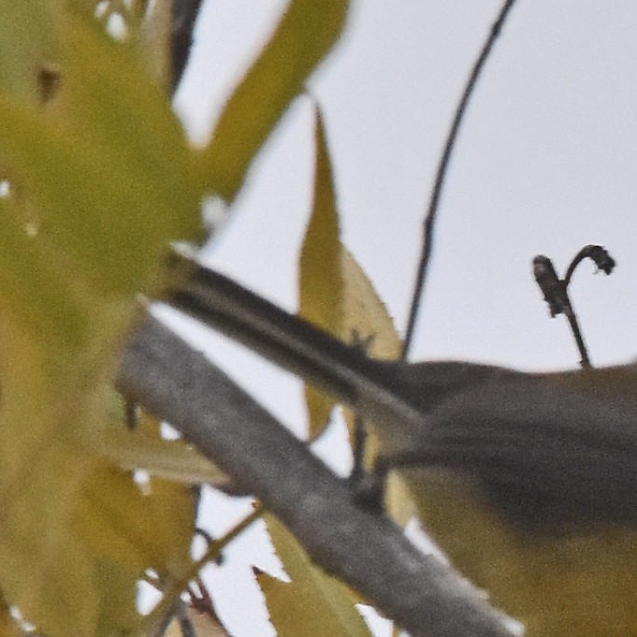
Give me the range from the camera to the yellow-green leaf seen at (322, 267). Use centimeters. 33.8
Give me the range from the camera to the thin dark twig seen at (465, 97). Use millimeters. 399
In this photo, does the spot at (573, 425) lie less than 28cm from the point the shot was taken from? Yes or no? no
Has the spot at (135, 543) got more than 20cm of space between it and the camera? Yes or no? yes
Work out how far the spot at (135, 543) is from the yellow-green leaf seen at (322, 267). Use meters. 0.047
